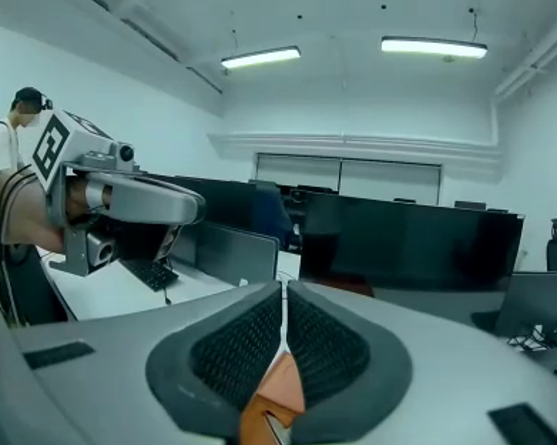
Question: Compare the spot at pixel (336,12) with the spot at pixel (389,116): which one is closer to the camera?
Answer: spot at pixel (336,12)

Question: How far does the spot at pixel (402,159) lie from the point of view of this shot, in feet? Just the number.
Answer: 10.7

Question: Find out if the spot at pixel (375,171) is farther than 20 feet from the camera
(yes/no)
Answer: No.

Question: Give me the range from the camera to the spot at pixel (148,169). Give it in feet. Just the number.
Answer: 10.3

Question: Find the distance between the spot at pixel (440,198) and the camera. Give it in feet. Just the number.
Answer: 10.2

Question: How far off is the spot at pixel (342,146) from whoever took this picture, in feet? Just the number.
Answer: 10.3

